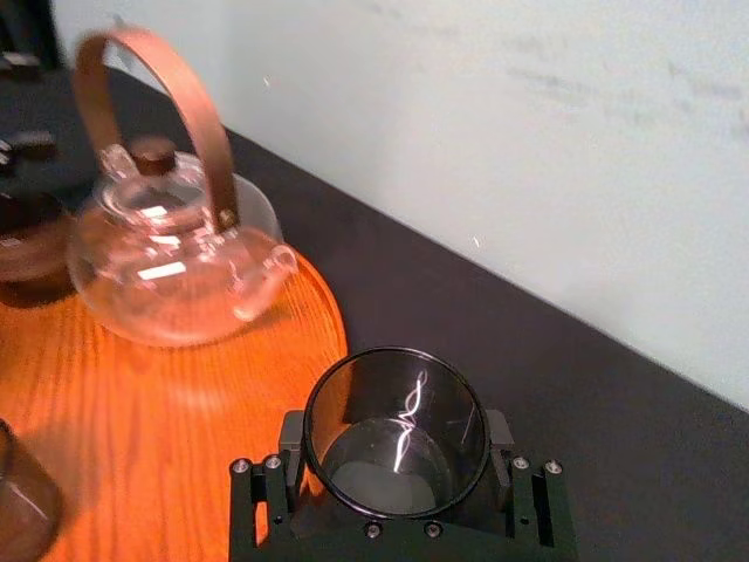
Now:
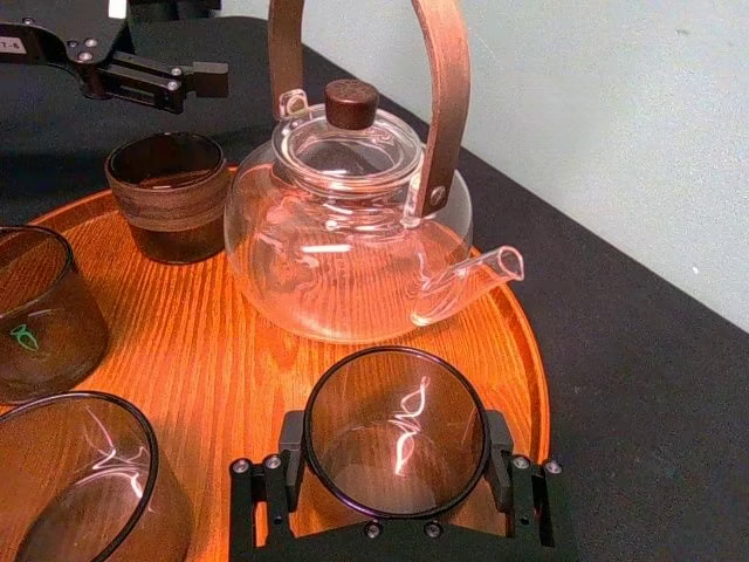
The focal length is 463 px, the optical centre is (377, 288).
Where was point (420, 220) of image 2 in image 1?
[223, 238]
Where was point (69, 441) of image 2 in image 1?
out of view
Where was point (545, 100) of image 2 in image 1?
[348, 122]
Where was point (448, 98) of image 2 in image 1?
[212, 152]
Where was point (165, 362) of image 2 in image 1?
[34, 389]
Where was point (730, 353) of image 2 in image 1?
[497, 299]
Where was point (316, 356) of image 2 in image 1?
[168, 360]
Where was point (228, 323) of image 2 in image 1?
[90, 347]
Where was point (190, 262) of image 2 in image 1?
[48, 303]
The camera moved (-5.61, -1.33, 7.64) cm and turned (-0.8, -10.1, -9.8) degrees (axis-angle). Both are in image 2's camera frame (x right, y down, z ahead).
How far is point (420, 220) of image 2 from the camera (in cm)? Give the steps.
In image 1: (223, 238)
Lens distortion: small
Corrected for the turn = (223, 238) rotated by (0.8, 10.1, 9.8) degrees = (320, 216)
Parallax in x = 320 - 420 = -100 px
Pixels from centre = 320 - 377 = -57 px
Depth = (focal length * move right - pixels from centre * move ahead) / parallax = (463 * (-5.61) - (-57) * 7.64) / (-100) = (-2597.43 - (-435.48)) / (-100) = -2161.95 / (-100) = 21.6 cm
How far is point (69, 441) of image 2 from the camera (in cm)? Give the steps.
In image 1: out of view, so can't triangulate
Depth: about 17.6 cm
